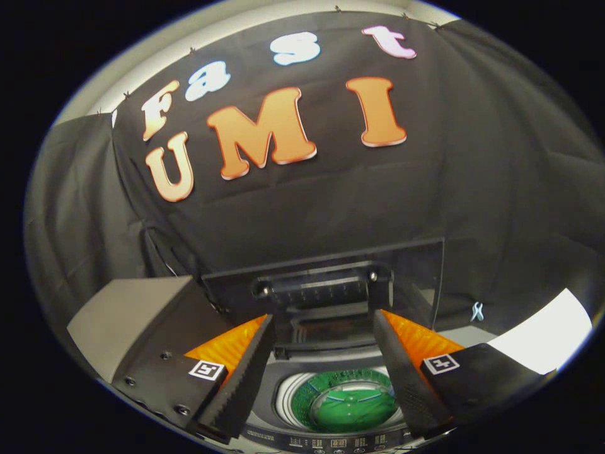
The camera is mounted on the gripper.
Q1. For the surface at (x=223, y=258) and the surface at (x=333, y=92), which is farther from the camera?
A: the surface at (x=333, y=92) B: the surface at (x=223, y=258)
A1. B

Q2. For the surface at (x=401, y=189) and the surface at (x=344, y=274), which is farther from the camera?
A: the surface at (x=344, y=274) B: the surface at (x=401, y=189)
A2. B

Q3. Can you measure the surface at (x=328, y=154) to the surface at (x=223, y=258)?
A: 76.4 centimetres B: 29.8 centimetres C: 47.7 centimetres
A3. A

